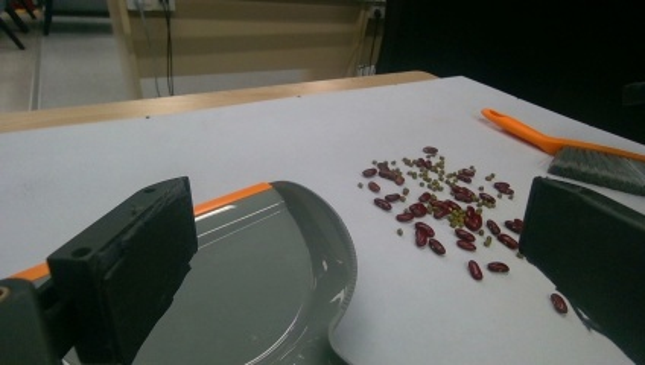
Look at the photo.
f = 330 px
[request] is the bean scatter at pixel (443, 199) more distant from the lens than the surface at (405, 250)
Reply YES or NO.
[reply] YES
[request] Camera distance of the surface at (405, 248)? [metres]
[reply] ~0.246 metres
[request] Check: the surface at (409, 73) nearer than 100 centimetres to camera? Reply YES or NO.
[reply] YES
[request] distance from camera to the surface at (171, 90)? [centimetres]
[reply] ~144.9 centimetres
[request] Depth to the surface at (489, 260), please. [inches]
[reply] ~9.7 inches
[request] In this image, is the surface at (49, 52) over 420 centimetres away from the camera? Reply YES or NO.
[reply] NO
